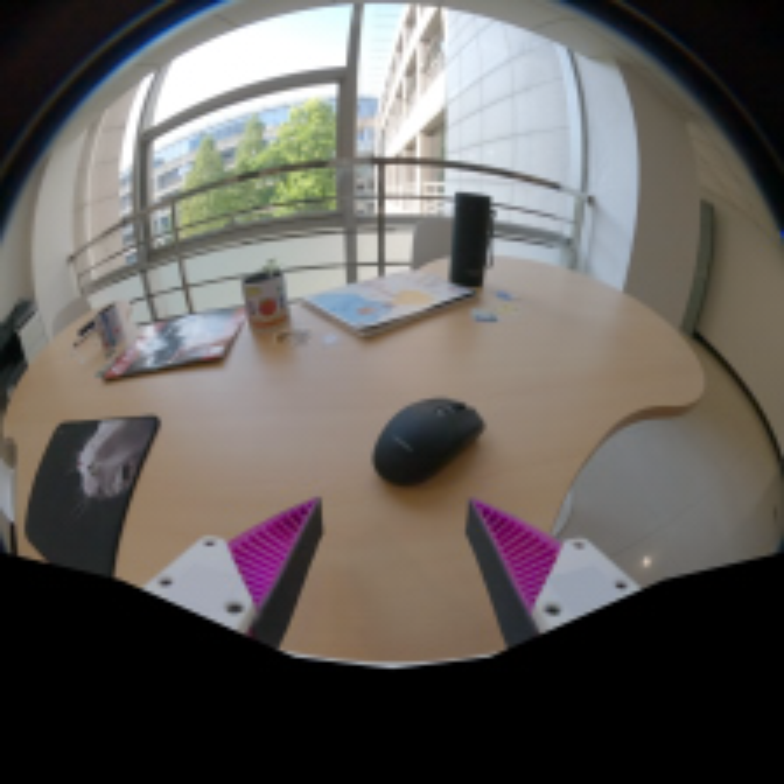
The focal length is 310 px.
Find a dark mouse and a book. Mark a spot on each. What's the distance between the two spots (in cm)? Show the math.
Dark mouse: at (421, 439), depth ~ 23.4 cm
Book: at (372, 306), depth ~ 49.5 cm
Difference in the image plane ~ 18.6 cm
Depth difference = 49.5 - 23.4 = 26.1 cm
Total distance = sqrt(difference in the image plane**2 + depth difference**2) = sqrt(18.6**2 + 26.1**2) = 32.0 cm
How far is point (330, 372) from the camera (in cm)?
36.2
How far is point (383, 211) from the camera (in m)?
1.48
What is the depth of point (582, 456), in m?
0.26
